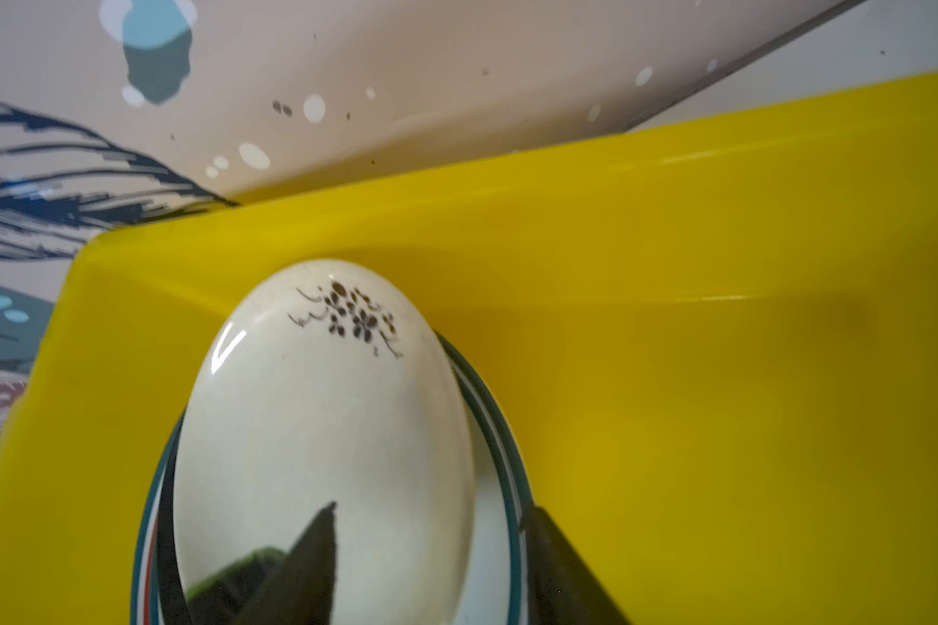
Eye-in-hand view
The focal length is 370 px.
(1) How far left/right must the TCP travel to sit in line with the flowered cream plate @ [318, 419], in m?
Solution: Should be 0.045m to the left.
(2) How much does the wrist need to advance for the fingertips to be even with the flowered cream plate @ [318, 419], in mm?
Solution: I'd say 55mm.
